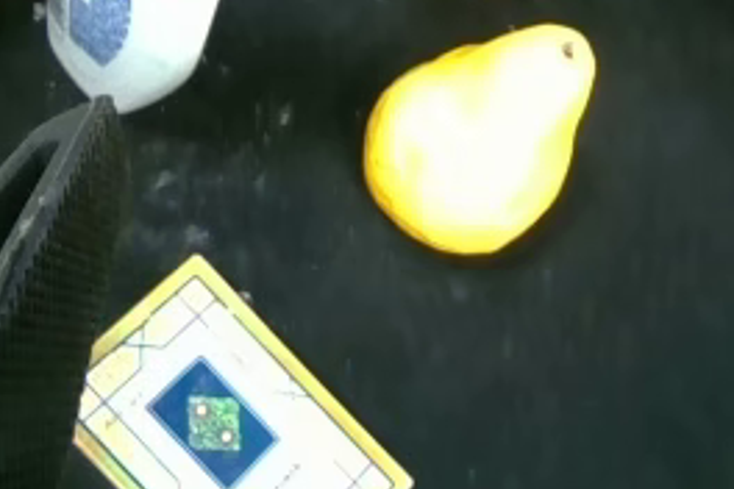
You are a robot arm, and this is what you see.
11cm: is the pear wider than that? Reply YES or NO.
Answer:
NO
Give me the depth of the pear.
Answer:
approximately 28.1cm
